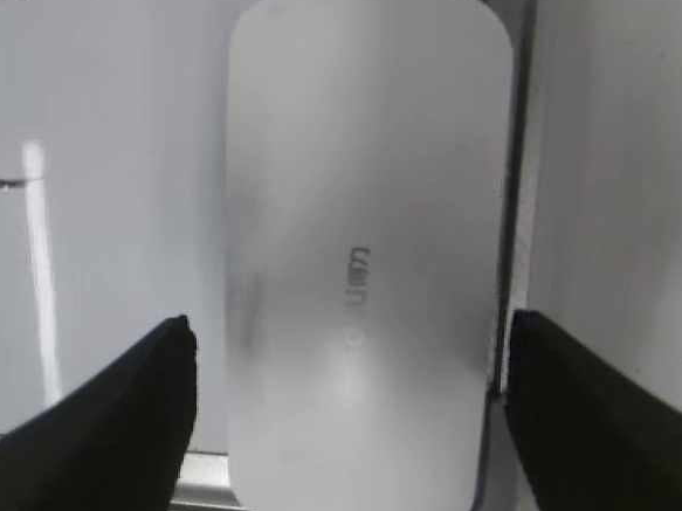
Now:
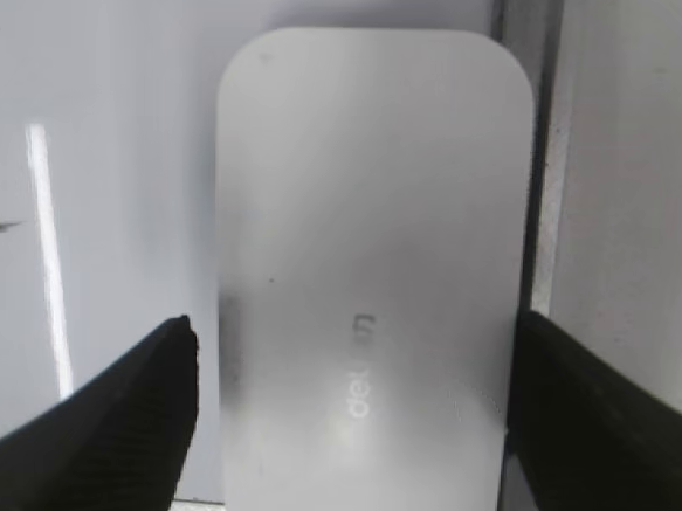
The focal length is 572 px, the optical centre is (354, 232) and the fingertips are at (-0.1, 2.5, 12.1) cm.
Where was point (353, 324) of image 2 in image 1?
[349, 257]
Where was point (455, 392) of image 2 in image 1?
[441, 335]
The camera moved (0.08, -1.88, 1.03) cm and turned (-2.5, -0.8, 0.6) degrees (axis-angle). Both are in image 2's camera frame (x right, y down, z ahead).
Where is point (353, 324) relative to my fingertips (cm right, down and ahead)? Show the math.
Match in image 1: (349, 257)
Lens distortion: small
Without the rotation = (349, 257) rotated by (2.5, 0.8, -0.6) degrees = (357, 232)
Shift in y = 232 − 324 = -92 px
Pixels from centre = 232 − 232 = 0 px
Depth = (focal length × move down − pixels from centre × move ahead) ÷ shift = (572 × (-1.88) − 0 × 1.03) ÷ (-92) = (-1075.36 − 0) ÷ (-92) = -1075.36 ÷ (-92) = 11.7 cm
Right of the camera = (x − centre x) × depth ÷ focal length = (353 − 354) × 11.7 ÷ 572 = 0.0 cm
Down from the camera = (y − centre y) × depth ÷ focal length = (324 − 232) × 11.7 ÷ 572 = 1.9 cm
From the fingertips = (right, down, depth) − fingertips = (0.0, 1.9, 11.7) − (-0.1, 2.5, 12.1) = (0.1, -0.6, -0.4) cm
Would the fingertips close on that exact spot? yes
